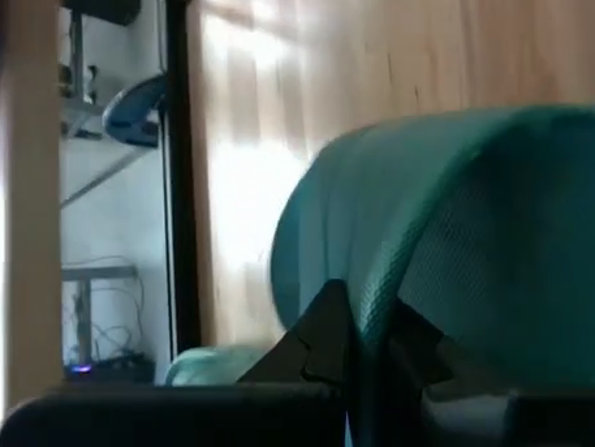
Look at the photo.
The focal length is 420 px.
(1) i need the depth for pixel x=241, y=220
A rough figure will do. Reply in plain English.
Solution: The range from the camera to pixel x=241, y=220 is 12 in.
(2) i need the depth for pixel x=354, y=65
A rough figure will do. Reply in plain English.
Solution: The range from the camera to pixel x=354, y=65 is 9 in.
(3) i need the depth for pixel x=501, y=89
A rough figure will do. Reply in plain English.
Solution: The range from the camera to pixel x=501, y=89 is 6 in.
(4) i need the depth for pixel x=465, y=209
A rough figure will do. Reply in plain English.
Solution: The range from the camera to pixel x=465, y=209 is 5 in.
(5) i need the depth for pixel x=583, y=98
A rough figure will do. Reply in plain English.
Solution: The range from the camera to pixel x=583, y=98 is 5 in.
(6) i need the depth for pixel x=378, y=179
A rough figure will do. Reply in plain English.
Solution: The range from the camera to pixel x=378, y=179 is 4 in.
